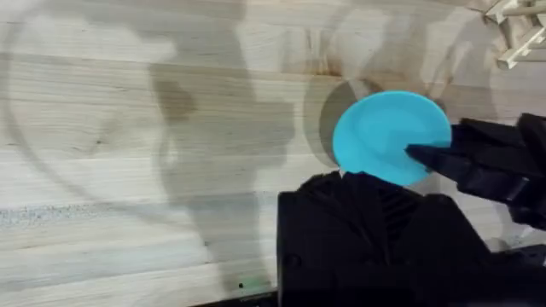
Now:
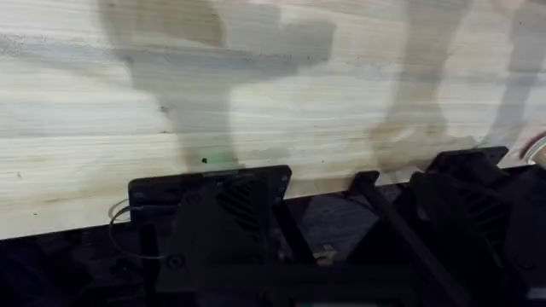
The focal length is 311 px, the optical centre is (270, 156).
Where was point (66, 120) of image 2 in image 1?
[131, 261]
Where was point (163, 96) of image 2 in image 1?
[206, 234]
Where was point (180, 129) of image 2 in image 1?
[219, 259]
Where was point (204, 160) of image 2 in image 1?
[240, 285]
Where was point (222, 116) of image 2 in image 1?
[253, 244]
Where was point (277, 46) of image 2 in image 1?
[293, 184]
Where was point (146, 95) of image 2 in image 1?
[192, 234]
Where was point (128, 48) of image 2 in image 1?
[180, 201]
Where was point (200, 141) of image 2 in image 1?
[236, 267]
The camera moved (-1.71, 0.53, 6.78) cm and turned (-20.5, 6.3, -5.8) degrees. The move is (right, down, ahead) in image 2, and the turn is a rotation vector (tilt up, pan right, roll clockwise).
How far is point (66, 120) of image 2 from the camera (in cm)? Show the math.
Match in image 1: (131, 261)
Lens distortion: small
Without the rotation = (131, 261) rotated by (20.5, -6.3, 5.8) degrees = (91, 132)
Shift in x = 91 - 66 = 25 px
Pixels from centre = 91 - 270 = -179 px
Depth = (focal length · move right - pixels from centre · move ahead) / shift = (311 · (-1.71) - (-179) · 6.78) / 25 = (-531.81 - (-1213.62)) / 25 = 681.81 / 25 = 27.3 cm
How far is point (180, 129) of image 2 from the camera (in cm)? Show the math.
Match in image 1: (219, 259)
Lens distortion: small
Without the rotation = (219, 259) rotated by (20.5, -6.3, 5.8) degrees = (182, 138)
Shift in y = 138 - 129 = 9 px, too small to triangulate
Depth by eye ≈ 32.2 cm
